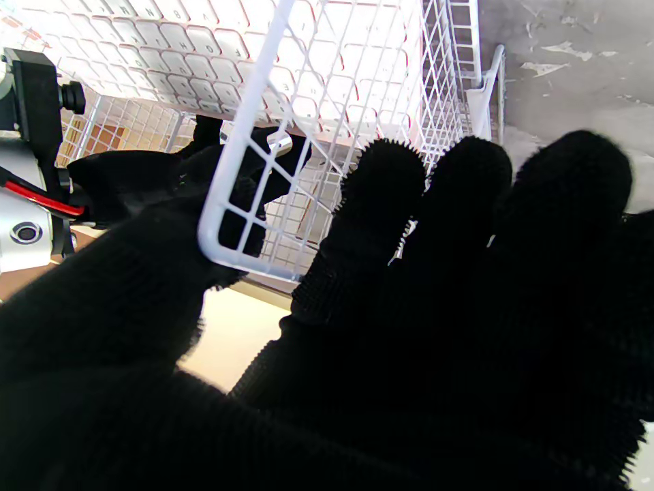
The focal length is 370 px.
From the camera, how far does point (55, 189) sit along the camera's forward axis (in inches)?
8.17

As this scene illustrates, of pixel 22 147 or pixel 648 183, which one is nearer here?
pixel 22 147

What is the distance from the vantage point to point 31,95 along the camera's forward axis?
190 mm

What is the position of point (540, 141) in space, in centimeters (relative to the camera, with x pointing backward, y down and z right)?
(-29.3, -8.5, 17.5)

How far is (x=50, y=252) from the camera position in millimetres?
219

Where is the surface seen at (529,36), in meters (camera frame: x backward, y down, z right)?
(-0.195, -0.113, 0.110)

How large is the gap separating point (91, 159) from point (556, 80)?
28.7 centimetres

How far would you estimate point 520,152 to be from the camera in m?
0.318

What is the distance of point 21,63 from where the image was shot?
0.606 ft

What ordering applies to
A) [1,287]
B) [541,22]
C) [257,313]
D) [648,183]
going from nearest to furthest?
1. [541,22]
2. [648,183]
3. [257,313]
4. [1,287]

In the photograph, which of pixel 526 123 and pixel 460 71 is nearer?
pixel 460 71

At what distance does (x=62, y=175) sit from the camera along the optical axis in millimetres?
209

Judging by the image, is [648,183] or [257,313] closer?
[648,183]

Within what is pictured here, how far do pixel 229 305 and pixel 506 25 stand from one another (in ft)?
1.627

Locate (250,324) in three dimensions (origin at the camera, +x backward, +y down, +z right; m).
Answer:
(-0.548, 0.115, -0.110)

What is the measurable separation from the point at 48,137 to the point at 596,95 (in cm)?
31.2

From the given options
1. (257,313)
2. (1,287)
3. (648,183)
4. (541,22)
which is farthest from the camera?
(1,287)

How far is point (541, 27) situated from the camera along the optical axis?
7.33 inches

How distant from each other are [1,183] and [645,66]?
328 mm

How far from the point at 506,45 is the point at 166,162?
8.21 inches

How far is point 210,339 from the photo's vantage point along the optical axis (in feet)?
1.873

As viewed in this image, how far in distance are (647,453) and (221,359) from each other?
0.517 meters

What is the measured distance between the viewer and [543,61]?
208mm
